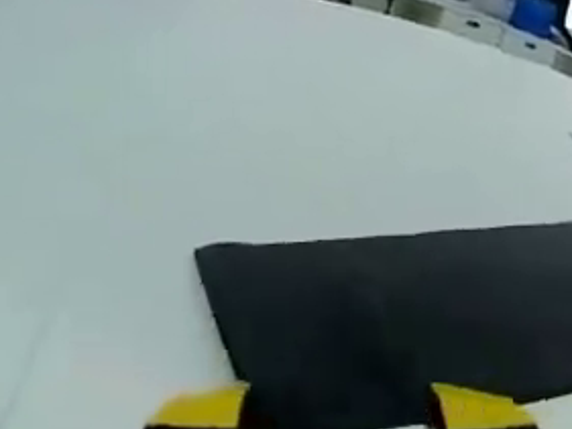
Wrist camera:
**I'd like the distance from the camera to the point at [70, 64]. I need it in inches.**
13 in

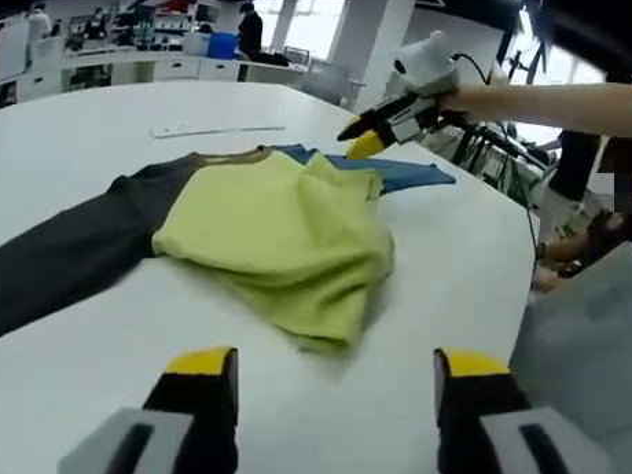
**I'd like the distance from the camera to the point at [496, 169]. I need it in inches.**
75 in

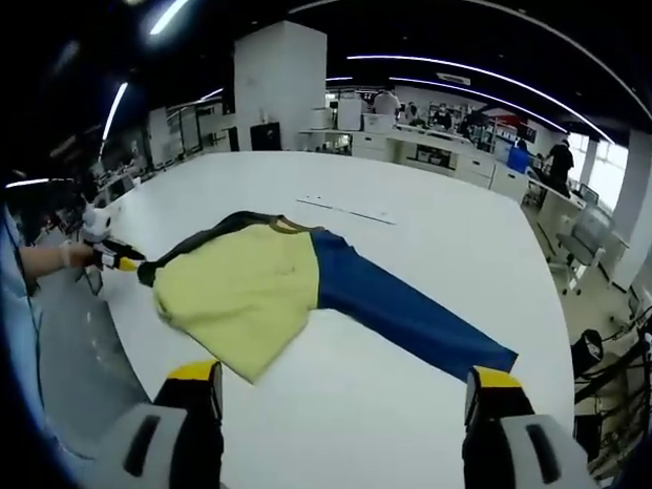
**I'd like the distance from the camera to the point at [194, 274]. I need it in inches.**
14 in

